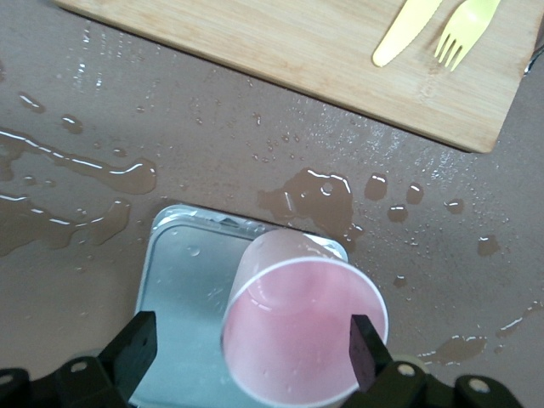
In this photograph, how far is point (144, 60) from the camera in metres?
0.227

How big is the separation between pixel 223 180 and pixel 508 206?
245 mm

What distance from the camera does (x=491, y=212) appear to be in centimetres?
28.2

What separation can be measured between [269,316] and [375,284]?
111mm

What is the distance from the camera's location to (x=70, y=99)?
0.745 ft

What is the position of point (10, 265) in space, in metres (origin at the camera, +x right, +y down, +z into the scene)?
(-0.199, 0.044, 0.246)

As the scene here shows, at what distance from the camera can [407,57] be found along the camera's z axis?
0.231 m

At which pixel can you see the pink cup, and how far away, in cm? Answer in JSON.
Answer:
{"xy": [298, 335], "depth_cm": 20.2}

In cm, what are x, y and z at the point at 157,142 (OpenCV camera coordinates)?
(-8.5, -4.8, 23.9)

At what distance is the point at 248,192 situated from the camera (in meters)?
0.254

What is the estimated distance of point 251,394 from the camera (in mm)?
148

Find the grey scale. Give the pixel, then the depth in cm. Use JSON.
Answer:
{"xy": [183, 271], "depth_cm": 22.3}

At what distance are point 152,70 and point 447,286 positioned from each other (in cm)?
29.8

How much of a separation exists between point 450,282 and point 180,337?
0.764ft

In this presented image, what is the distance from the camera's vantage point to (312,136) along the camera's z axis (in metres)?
0.251

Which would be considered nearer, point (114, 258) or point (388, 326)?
point (114, 258)

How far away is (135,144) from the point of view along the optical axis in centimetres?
23.8

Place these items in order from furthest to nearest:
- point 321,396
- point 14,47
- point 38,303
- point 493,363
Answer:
point 493,363 → point 38,303 → point 14,47 → point 321,396

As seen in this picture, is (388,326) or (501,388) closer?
(501,388)
